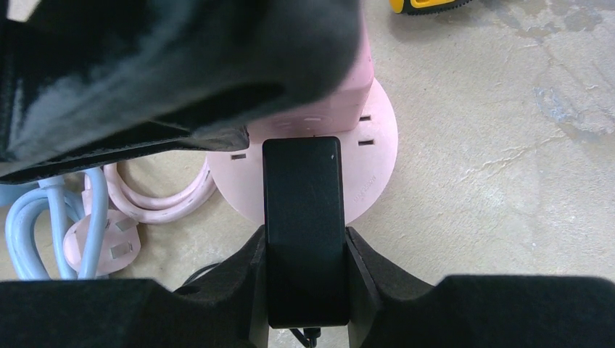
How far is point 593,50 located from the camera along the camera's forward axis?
18.0 centimetres

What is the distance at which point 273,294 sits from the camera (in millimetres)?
113

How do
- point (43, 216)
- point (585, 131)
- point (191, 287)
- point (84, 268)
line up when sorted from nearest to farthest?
point (191, 287), point (84, 268), point (585, 131), point (43, 216)

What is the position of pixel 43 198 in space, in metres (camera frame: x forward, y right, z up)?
(0.182, -0.158, -0.012)

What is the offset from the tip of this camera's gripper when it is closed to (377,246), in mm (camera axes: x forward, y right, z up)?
(35, 39, -13)

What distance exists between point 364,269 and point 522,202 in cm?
13.3

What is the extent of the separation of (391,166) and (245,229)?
96 mm

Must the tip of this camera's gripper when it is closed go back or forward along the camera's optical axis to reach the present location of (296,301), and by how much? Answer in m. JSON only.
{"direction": "back", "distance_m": 0.036}

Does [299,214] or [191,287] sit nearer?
[191,287]

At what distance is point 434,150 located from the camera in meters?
0.185

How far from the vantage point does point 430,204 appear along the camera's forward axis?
182 mm

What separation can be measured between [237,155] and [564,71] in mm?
193

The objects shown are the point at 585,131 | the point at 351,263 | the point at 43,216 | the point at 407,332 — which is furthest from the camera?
the point at 43,216

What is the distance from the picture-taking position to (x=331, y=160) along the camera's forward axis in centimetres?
11.9

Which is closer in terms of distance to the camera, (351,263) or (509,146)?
(351,263)

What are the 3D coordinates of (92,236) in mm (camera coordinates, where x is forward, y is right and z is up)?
(158, -112, -29)

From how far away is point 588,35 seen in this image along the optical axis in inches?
7.15

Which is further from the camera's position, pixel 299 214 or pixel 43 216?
pixel 43 216

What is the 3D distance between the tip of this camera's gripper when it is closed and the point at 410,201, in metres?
0.069

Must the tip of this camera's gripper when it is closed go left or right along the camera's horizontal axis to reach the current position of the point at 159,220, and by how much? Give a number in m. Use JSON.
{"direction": "left", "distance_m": 0.095}

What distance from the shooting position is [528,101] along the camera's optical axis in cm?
18.2

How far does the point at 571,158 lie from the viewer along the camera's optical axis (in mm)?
175

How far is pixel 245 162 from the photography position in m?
0.164

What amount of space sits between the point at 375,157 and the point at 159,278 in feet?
0.501

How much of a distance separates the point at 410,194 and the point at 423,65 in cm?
8.0

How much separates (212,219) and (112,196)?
0.064m

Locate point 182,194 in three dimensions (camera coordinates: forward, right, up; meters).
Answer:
(0.201, -0.084, -0.010)
